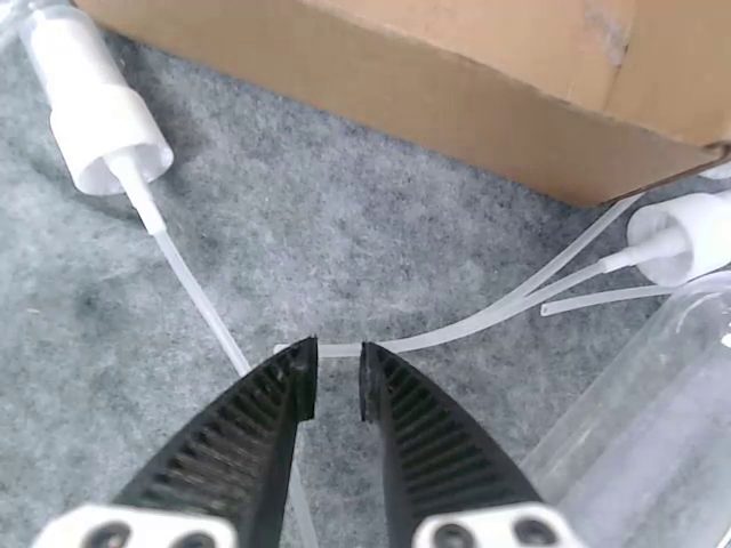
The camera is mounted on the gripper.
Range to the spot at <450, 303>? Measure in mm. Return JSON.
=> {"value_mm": 142}
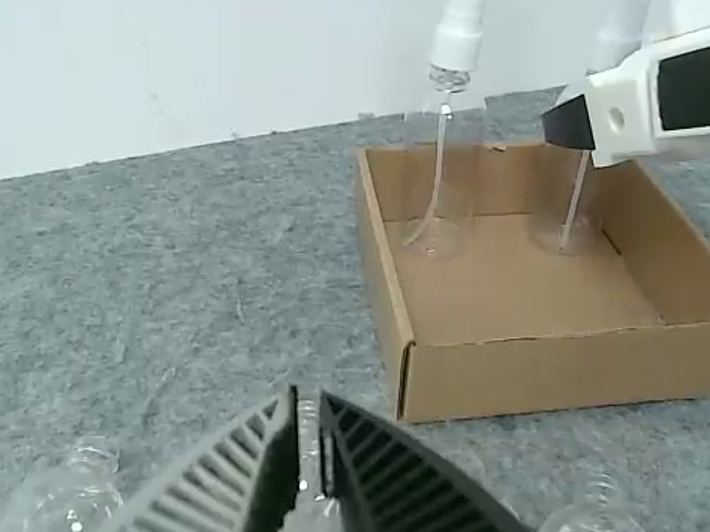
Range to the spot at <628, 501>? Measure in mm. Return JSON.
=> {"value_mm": 306}
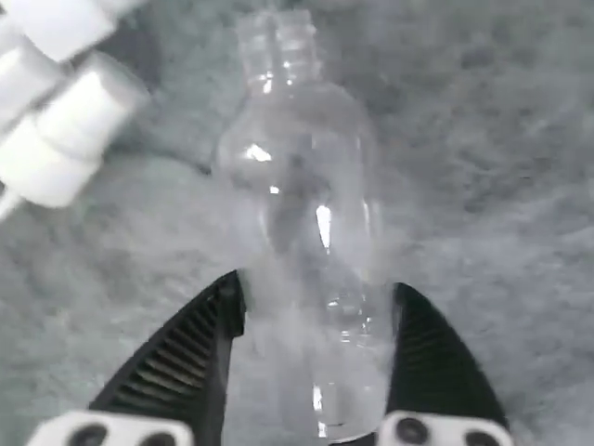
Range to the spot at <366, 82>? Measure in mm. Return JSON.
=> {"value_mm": 120}
